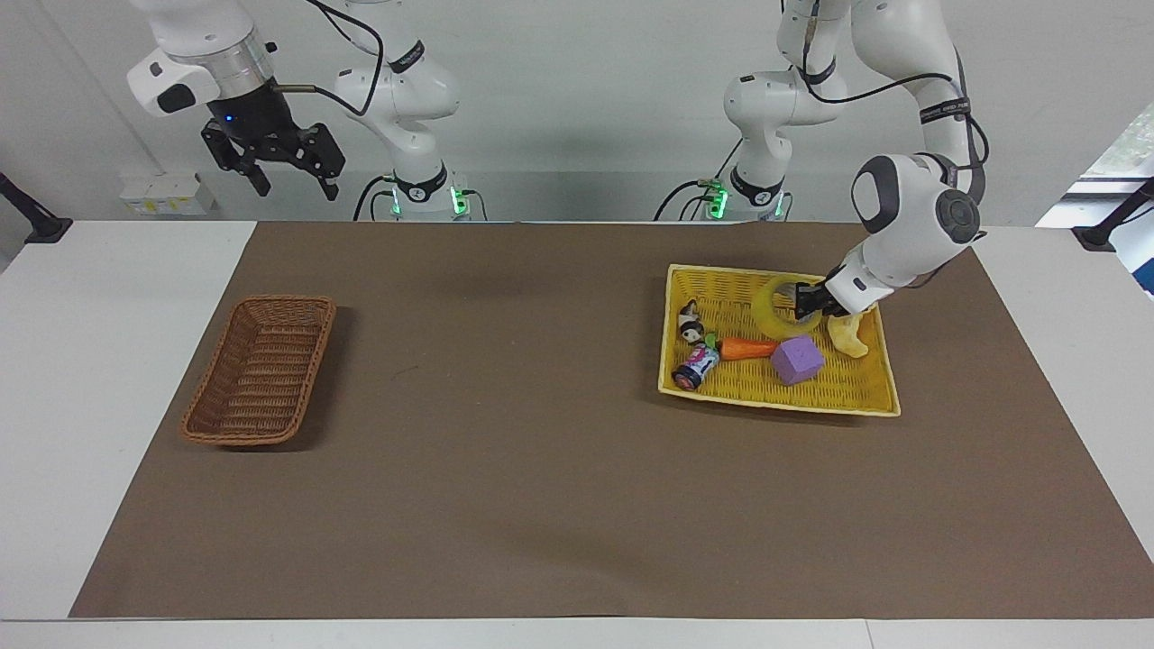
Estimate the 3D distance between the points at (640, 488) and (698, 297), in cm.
40.8
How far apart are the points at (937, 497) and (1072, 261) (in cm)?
72.3
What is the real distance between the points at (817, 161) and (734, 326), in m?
1.122
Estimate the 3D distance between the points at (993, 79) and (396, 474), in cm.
198.4
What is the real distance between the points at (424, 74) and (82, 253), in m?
0.828
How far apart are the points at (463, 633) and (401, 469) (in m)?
0.268
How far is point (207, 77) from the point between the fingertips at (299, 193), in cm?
19.8
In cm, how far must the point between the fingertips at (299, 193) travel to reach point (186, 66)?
20.8
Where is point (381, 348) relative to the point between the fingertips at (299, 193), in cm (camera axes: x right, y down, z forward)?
-1.1, 21.4, 33.0
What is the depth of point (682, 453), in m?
0.926
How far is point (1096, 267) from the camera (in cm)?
120.1
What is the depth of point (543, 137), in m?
1.804
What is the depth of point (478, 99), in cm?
168.7
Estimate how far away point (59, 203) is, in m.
1.962
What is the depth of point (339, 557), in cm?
82.1
